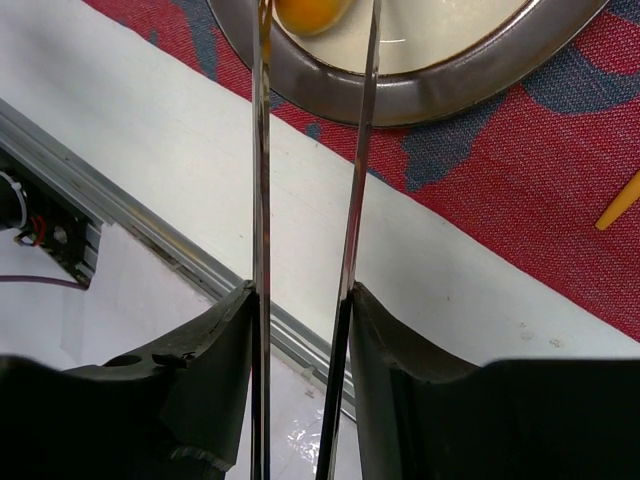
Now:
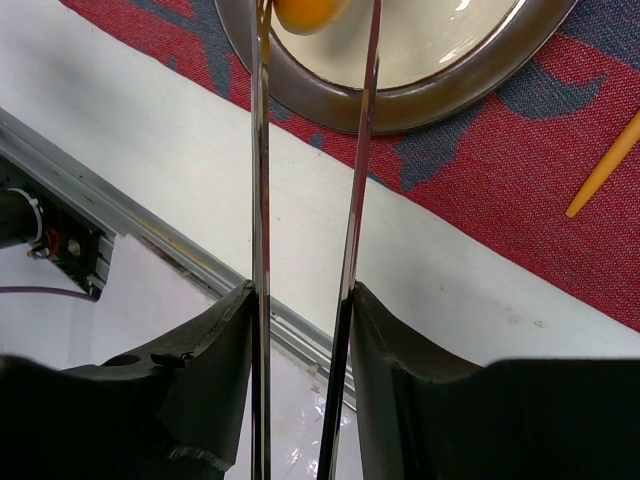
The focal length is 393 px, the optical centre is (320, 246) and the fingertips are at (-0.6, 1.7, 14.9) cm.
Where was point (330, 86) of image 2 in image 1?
[328, 69]
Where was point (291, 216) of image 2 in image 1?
[286, 212]
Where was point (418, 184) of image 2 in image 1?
[426, 185]
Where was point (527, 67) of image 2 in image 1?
[562, 52]
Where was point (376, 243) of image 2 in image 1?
[378, 244]
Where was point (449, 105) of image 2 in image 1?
[465, 96]
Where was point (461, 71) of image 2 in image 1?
[481, 56]
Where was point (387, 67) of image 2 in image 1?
[394, 49]
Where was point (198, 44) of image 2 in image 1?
[181, 17]
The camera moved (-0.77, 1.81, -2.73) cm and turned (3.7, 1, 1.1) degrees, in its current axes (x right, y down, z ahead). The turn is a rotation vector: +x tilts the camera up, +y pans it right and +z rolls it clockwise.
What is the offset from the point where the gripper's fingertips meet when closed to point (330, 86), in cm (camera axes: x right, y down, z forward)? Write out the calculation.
Same point in image 1: (328, 69)
Lens distortion: small, but the shift is too small to rely on once the turn is undone
Depth ≈ 24.4 cm
Right of the camera = (x - centre x) * depth / focal length = (330 - 320) * 24.4 / 393 = 0.6 cm
Down from the camera = (y - centre y) * depth / focal length = (86 - 246) * 24.4 / 393 = -9.9 cm
From the fingertips = (right, down, depth) - fingertips = (0.6, -9.9, 24.4) - (-0.6, 1.7, 14.9) = (1.2, -11.6, 9.5) cm
Between the fingers? no
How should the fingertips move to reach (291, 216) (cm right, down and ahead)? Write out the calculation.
Same point in image 1: (286, 212)
Lens distortion: small
With the camera's turn undone = (286, 212) rotated by (-3.7, -1, -1.1) degrees = (279, 238)
Parallax in y = 238 - 216 = 22 px
Pixels from centre = 238 - 246 = -8 px
Depth = (focal length * move down - pixels from centre * move ahead) / parallax = (393 * 1.81 - (-8) * (-2.73)) / 22 = (711.33 - 21.84) / 22 = 689.49 / 22 = 31.3 cm
Right of the camera = (x - centre x) * depth / focal length = (291 - 320) * 31.3 / 393 = -2.3 cm
Down from the camera = (y - centre y) * depth / focal length = (216 - 246) * 31.3 / 393 = -2.4 cm
From the fingertips = (right, down, depth) - fingertips = (-2.3, -2.4, 31.3) - (-0.6, 1.7, 14.9) = (-1.7, -4.1, 16.4) cm
Between the fingers? no
